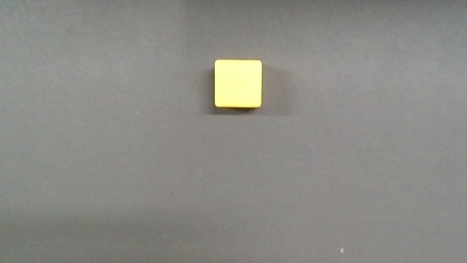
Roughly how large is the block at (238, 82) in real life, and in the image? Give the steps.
Actual span ≈ 5.3 cm
Edges: (238, 59), (238, 108)
Span in the image = 108 - 59 = 49 px
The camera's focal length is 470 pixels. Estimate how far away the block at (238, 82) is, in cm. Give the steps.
Distance from the camera = focal length * actual span / span in the image = 470 * 5.3 / 49 = 50.8 cm
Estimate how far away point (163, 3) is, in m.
0.538
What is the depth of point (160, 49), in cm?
54.7
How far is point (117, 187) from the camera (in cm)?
57.5
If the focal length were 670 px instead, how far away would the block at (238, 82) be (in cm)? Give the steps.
Distance from the camera = focal length * actual span / span in the image = 670 * 5.3 / 49 = 72.5 cm
